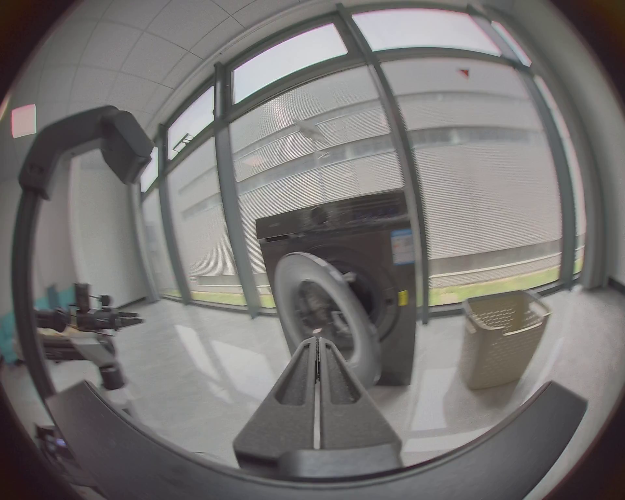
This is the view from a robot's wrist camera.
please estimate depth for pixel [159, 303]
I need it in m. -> 2.30
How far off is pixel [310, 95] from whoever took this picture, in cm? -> 106
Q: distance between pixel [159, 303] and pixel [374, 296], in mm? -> 3514
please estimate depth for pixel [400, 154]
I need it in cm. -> 86
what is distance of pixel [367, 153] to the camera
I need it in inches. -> 40
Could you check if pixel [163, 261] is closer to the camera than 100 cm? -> No.
